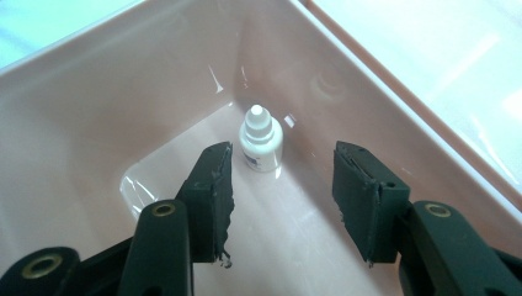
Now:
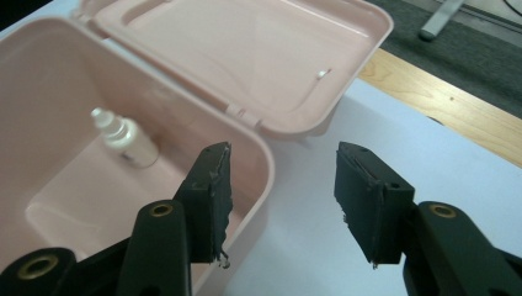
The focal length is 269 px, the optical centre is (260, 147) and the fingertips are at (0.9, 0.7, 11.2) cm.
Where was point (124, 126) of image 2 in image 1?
[273, 130]
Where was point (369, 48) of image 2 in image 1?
out of view
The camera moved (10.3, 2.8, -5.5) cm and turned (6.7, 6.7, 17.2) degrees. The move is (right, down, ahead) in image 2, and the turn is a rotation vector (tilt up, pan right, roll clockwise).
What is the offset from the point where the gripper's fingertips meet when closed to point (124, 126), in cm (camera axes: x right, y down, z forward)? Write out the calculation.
Match in image 1: (273, 130)
Lens distortion: small
Corrected for the turn = (273, 130) rotated by (-6.7, -6.7, -17.2) degrees = (241, 163)
Disparity in x = 241 - 124 = 117 px
Pixels from centre = 241 - 260 = -19 px
Depth = (focal length * move right - pixels from centre * move ahead) / disparity = (269 * 10.3 - (-19) * (-5.5)) / 117 = (2770.7 - 104.5) / 117 = 2666.2 / 117 = 22.8 cm
Right of the camera = (x - centre x) * depth / focal length = (124 - 260) * 22.8 / 269 = -11.5 cm
Down from the camera = (y - centre y) * depth / focal length = (126 - 147) * 22.8 / 269 = -1.8 cm
Offset = (right, down, depth) - fingertips = (-11.5, -1.8, 22.8) - (0.9, 0.7, 11.2) = (-12.4, -2.5, 11.6) cm
Would the fingertips close on that exact spot? no
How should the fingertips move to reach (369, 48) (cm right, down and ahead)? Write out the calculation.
Match in image 1: out of view, so can't triangulate
Estimated depth ~ 21.3 cm
Right of the camera = (x - centre x) * depth / focal length = (369 - 260) * 21.3 / 269 = 8.6 cm
Down from the camera = (y - centre y) * depth / focal length = (48 - 147) * 21.3 / 269 = -7.8 cm
Offset = (right, down, depth) - fingertips = (8.6, -7.8, 21.3) - (0.9, 0.7, 11.2) = (7.7, -8.5, 10.1) cm
Would the fingertips close on that exact spot? no
